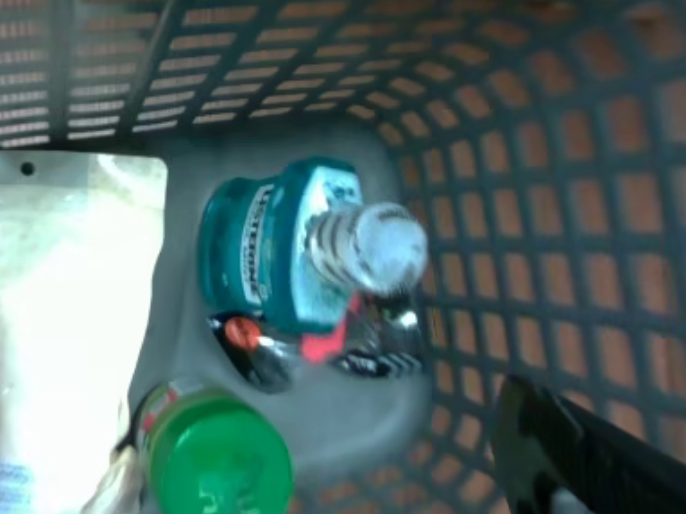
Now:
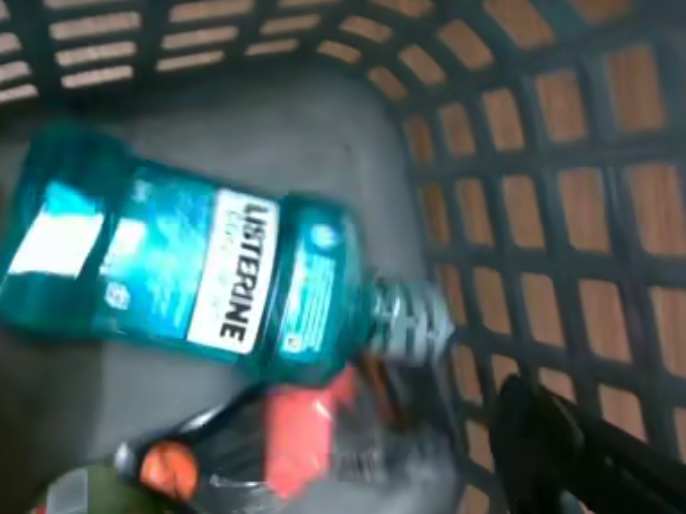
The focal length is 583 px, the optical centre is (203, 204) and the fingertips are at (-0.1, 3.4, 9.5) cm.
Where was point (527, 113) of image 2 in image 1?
[478, 156]
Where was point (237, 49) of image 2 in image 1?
[300, 106]
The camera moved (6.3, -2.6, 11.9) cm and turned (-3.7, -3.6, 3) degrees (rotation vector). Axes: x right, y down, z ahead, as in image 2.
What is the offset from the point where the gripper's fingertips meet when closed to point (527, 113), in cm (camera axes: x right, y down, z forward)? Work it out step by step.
Match in image 1: (478, 156)
Lens distortion: small, but the point shifts too little to triangulate reliably
Depth ~ 18.9 cm
Right of the camera = (x - centre x) * depth / focal length = (527 - 203) * 18.9 / 583 = 10.5 cm
Down from the camera = (y - centre y) * depth / focal length = (113 - 204) * 18.9 / 583 = -3.0 cm
Offset = (right, down, depth) - fingertips = (10.5, -3.0, 18.9) - (-0.1, 3.4, 9.5) = (10.6, -6.4, 9.4) cm
Between the fingers? no
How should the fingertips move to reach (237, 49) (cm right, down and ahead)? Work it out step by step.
Match in image 1: (300, 106)
Lens distortion: small
Corrected for the turn = (300, 106) rotated by (3.7, 3.6, -3) degrees = (333, 59)
Disparity in x = 333 - 237 = 96 px
Pixels from centre = 333 - 203 = 130 px
Depth = (focal length * move right - pixels from centre * move ahead) / disparity = (583 * 6.3 - 130 * 11.9) / 96 = (3672.9 - 1547) / 96 = 2125.9 / 96 = 22.1 cm
Right of the camera = (x - centre x) * depth / focal length = (237 - 203) * 22.1 / 583 = 1.3 cm
Down from the camera = (y - centre y) * depth / focal length = (49 - 204) * 22.1 / 583 = -5.9 cm
Offset = (right, down, depth) - fingertips = (1.3, -5.9, 22.1) - (-0.1, 3.4, 9.5) = (1.4, -9.3, 12.6) cm
Between the fingers? no
